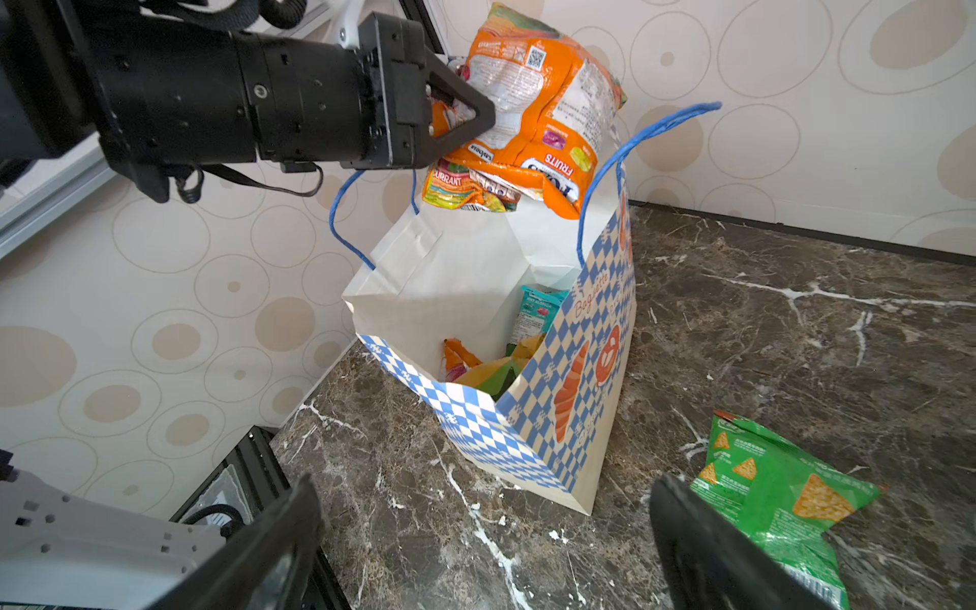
Suppose the teal packet at [539, 311] stays put and the green packet at [782, 491] is blown toward it. Would the green packet at [782, 491] drift to the right in the photo? no
If a waterline drawn on the image rose steadily from its bottom edge, which of the green packet at [782, 491] or the teal packet at [539, 311] would it reach last? the teal packet
Should I advise someone starting from the green packet at [782, 491] to search to the right in the image for the orange packet at [532, 105]? no
